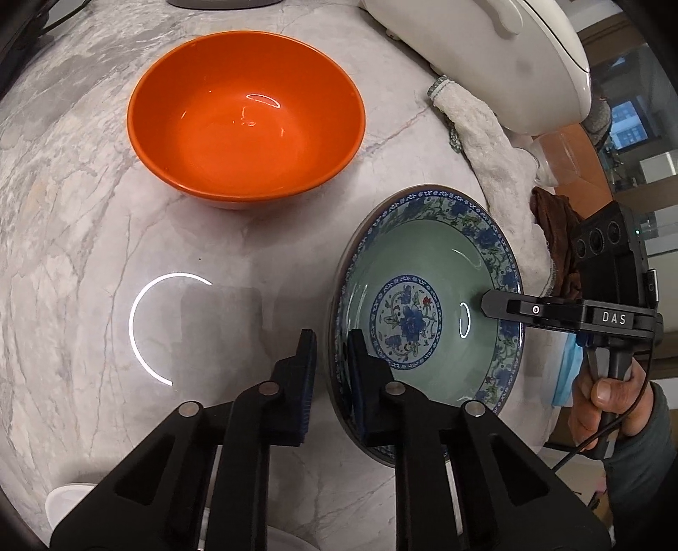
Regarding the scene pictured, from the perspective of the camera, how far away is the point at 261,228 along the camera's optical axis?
0.461 feet

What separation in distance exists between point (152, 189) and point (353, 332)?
0.435ft

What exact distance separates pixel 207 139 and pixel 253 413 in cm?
13.9

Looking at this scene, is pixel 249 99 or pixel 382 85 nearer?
pixel 249 99

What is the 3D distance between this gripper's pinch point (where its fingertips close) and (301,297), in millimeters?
30

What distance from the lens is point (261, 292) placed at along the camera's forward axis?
0.447 ft

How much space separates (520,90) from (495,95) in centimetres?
3.3

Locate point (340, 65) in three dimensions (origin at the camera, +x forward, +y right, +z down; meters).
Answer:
(0.184, 0.008, -0.190)

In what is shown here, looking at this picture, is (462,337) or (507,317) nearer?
(507,317)

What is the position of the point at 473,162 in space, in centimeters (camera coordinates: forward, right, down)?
(22.1, 14.5, -11.2)

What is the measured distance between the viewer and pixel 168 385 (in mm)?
109

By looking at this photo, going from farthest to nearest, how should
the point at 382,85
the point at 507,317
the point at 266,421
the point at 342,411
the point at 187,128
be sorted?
the point at 382,85
the point at 507,317
the point at 187,128
the point at 342,411
the point at 266,421

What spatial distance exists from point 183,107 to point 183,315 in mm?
116

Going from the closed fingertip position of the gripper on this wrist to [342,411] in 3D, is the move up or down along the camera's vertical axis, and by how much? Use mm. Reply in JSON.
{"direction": "down", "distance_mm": 17}

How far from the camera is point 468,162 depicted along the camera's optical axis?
23.2 centimetres

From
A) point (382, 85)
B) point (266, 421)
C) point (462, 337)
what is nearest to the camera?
point (266, 421)

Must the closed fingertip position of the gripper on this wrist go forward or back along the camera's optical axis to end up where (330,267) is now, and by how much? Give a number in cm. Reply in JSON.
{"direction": "forward", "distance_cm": 2.3}

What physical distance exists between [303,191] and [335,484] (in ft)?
0.584

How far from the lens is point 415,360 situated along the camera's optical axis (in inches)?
6.12

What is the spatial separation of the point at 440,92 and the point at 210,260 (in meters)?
0.255

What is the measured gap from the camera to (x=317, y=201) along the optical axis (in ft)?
0.512

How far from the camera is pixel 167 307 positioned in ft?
0.378

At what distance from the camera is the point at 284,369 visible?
0.088 m

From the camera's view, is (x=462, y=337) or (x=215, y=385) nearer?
(x=215, y=385)

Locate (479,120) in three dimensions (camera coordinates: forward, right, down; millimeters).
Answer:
(200, 150, -154)

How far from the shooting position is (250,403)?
2.66 inches

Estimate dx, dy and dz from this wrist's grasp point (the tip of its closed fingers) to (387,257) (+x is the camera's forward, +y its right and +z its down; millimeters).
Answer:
(16, 32, -44)
